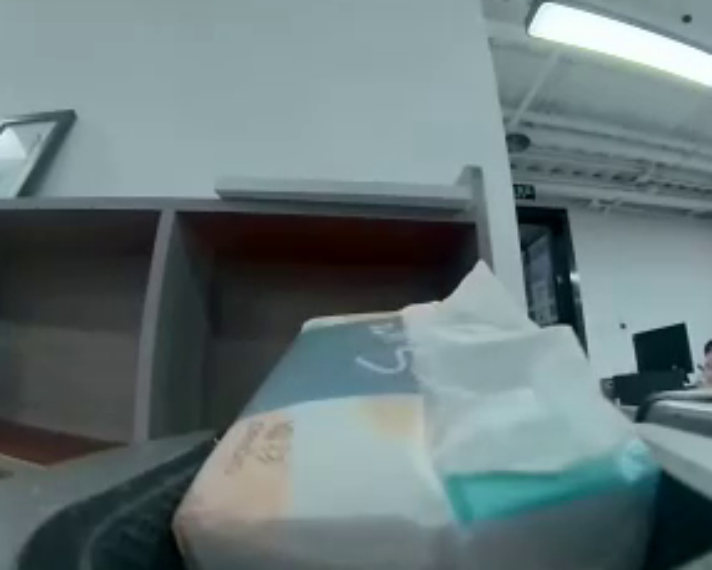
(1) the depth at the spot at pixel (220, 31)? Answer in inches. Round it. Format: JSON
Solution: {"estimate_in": 20}
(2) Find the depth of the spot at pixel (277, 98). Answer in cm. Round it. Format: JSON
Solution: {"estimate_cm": 47}
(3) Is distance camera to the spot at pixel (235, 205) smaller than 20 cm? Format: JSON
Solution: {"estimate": false}
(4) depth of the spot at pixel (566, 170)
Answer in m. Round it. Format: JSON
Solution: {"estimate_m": 2.79}
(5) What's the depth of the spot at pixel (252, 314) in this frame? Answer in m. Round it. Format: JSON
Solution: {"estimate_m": 0.41}
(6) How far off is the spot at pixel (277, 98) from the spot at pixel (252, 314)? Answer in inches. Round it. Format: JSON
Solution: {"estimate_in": 11}
